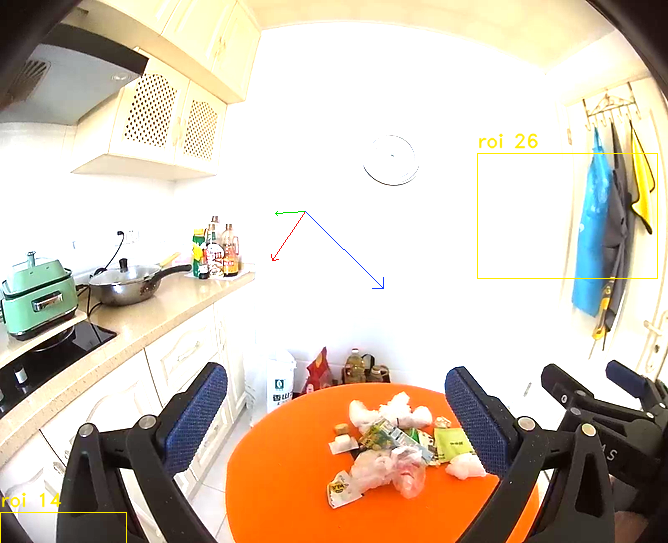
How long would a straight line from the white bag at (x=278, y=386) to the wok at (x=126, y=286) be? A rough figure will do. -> around 0.9 metres
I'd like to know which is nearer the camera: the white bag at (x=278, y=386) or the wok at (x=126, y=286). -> the wok
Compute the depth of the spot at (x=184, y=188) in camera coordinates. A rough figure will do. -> around 1.3 metres
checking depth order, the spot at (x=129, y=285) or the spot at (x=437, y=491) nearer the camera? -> the spot at (x=437, y=491)
